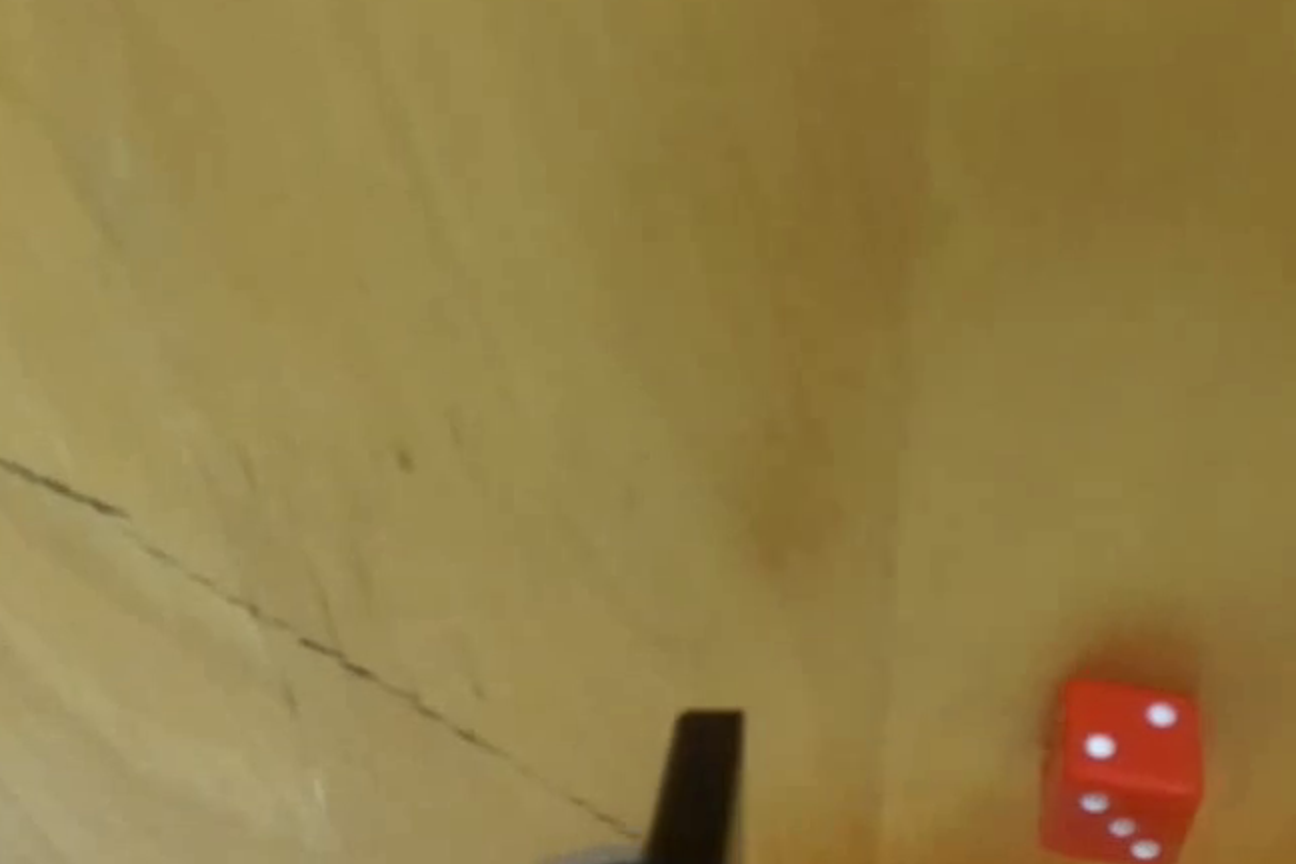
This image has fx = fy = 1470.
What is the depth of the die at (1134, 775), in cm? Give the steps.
True span ≈ 1.7 cm
Edge pixels: (1048, 763), (1203, 785)
Apparent span = √((1203 - 1048)² + (785 - 763)²) = 157 px
Distance = focal length · true span / apparent span = 1470 · 1.7 / 157 = 15.9 cm
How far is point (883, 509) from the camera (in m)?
0.157
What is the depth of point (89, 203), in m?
0.141
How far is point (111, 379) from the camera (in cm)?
15.6
